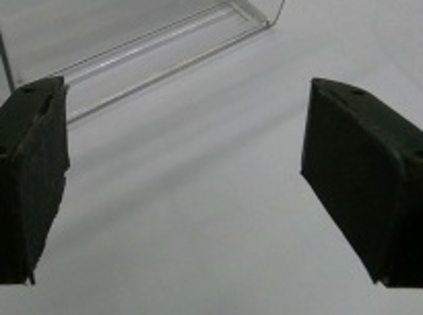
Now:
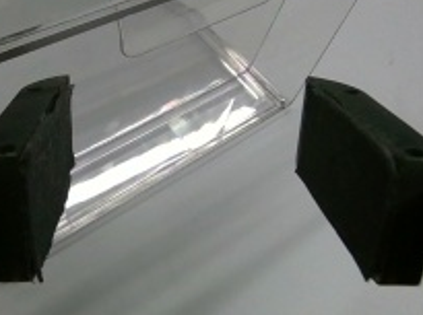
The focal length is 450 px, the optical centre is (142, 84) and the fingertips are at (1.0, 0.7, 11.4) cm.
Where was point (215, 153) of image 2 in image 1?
[207, 60]
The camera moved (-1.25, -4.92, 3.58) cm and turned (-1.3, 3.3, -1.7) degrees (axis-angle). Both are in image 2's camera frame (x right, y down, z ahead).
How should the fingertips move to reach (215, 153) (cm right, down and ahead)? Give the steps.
Match in image 1: (207, 60)
Lens distortion: small
Corrected for the turn = (207, 60) rotated by (1.3, -3.3, 1.7) degrees = (182, 51)
Shift in y = 51 - 153 = -102 px
Pixels from centre = 51 - 84 = -33 px
Depth = (focal length * move down - pixels from centre * move ahead) / shift = (450 * (-4.92) - (-33) * 3.58) / (-102) = (-2214 - (-118.14)) / (-102) = -2095.86 / (-102) = 20.5 cm
Right of the camera = (x - centre x) * depth / focal length = (215 - 142) * 20.5 / 450 = 3.3 cm
Down from the camera = (y - centre y) * depth / focal length = (153 - 84) * 20.5 / 450 = 3.1 cm
Offset = (right, down, depth) - fingertips = (3.3, 3.1, 20.5) - (1.0, 0.7, 11.4) = (2.3, 2.4, 9.1) cm
Between the fingers? no
